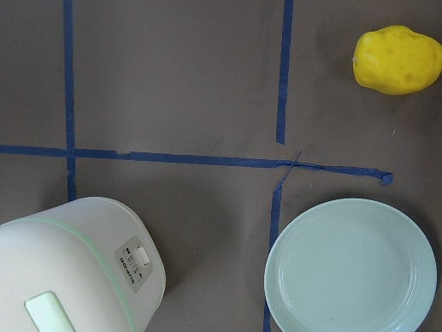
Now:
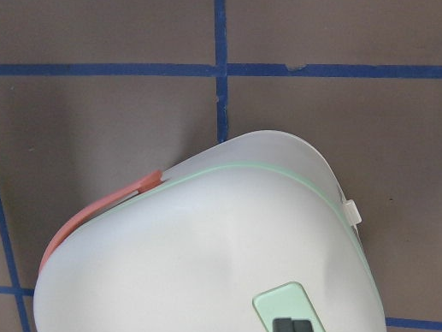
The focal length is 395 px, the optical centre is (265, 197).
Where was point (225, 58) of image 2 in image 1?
[73, 145]
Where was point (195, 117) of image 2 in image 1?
[51, 185]
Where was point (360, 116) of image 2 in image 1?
[170, 189]
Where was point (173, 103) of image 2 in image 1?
[35, 174]
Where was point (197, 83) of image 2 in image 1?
[52, 161]
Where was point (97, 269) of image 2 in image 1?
out of view
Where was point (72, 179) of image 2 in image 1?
out of view
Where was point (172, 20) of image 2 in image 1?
[35, 116]
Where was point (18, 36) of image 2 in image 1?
out of view
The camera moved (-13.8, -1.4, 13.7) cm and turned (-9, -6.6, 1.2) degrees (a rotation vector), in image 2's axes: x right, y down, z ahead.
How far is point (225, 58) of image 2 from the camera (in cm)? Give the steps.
In image 1: (73, 145)
Lens distortion: small
Corrected for the turn = (73, 145) rotated by (9, 6.6, -1.2) degrees = (120, 88)
Shift in x = 120 - 225 = -105 px
Pixels from centre = 120 - 265 = -145 px
Depth = (focal length · move right - pixels from centre · move ahead) / shift = (395 · (-13.8) - (-145) · 13.7) / (-105) = (-5451 - (-1986.5)) / (-105) = -3464.5 / (-105) = 33.0 cm
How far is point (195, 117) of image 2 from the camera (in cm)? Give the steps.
In image 1: (51, 185)
Lens distortion: small
Corrected for the turn = (51, 185) rotated by (9, 6.6, -1.2) degrees = (103, 128)
Shift in x = 103 - 195 = -92 px
Pixels from centre = 103 - 265 = -162 px
Depth = (focal length · move right - pixels from centre · move ahead) / shift = (395 · (-13.8) - (-162) · 13.7) / (-92) = (-5451 - (-2219.4)) / (-92) = -3231.6 / (-92) = 35.1 cm
